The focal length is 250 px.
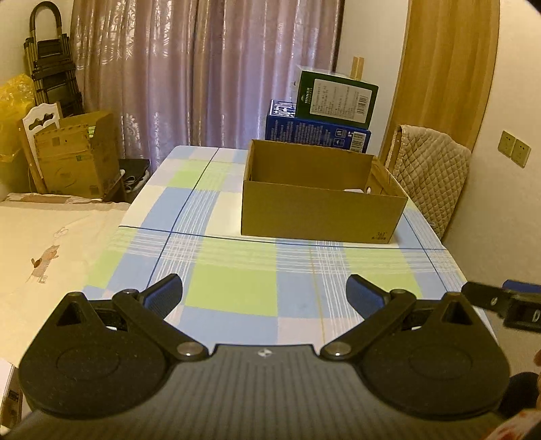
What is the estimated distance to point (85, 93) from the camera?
138.9 cm

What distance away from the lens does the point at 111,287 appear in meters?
0.369

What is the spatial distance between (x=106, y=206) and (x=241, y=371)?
3.827ft

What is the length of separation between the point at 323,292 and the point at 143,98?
1.690 meters

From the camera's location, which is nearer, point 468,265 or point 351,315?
point 351,315

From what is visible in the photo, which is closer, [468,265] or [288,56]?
[468,265]

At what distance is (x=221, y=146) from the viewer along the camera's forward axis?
1708mm

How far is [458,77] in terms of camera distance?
2.163 feet

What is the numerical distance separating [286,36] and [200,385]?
1.660 meters

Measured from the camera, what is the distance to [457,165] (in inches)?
32.13

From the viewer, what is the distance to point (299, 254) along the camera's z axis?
493 mm

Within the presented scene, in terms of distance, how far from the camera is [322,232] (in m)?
0.514

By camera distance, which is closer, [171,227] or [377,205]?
[377,205]

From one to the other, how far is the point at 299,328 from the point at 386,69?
938 mm

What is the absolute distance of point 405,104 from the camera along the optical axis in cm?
75.2

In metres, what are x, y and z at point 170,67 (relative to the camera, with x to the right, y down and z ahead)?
(-0.608, -0.958, 1.358)

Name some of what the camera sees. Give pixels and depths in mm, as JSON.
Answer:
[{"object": "blue box", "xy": [314, 134], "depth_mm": 629}, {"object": "open cardboard box", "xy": [318, 211], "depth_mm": 479}, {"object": "green box", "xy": [338, 100], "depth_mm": 572}, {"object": "checked tablecloth", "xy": [236, 288], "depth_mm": 412}, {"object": "cream bed", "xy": [50, 244], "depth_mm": 747}, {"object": "quilt-covered chair", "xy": [432, 176], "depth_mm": 852}]

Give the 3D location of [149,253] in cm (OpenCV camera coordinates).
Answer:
(-22.2, 7.4, 45.1)
